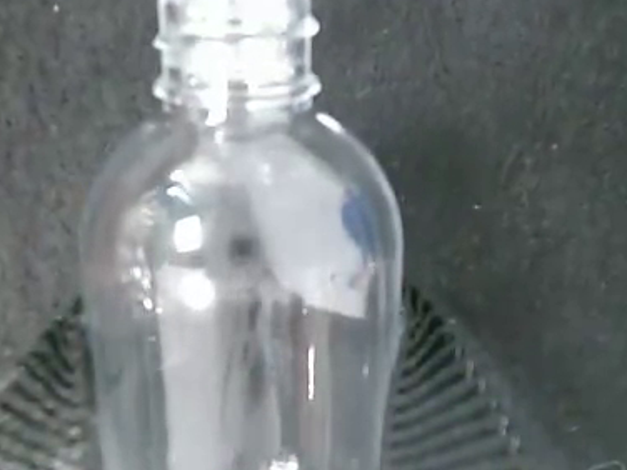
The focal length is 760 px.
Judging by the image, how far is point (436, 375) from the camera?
10.6 cm

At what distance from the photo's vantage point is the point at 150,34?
13.8 centimetres

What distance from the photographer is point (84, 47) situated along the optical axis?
138mm

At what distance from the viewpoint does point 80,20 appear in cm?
13.7

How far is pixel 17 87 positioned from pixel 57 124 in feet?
0.03

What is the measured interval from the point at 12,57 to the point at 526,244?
10.3cm

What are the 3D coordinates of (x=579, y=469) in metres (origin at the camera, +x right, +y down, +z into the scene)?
(0.050, 0.044, 0.148)

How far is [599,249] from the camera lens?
0.14 m

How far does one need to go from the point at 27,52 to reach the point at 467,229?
89 mm

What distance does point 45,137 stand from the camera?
141mm

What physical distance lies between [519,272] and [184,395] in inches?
2.75

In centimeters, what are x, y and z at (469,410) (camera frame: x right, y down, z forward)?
(2.0, 2.3, 10.0)

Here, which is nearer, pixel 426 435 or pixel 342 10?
pixel 426 435

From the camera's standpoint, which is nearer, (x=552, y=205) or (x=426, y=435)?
(x=426, y=435)

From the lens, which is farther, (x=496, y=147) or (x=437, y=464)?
(x=496, y=147)

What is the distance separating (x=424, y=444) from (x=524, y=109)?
0.07 meters

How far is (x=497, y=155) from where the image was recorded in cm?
14.2

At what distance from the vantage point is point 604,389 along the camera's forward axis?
0.15 metres

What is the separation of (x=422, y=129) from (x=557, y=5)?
1.29 inches

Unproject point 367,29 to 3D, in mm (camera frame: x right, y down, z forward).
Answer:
(10, -38, 140)

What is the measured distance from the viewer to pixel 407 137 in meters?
0.14
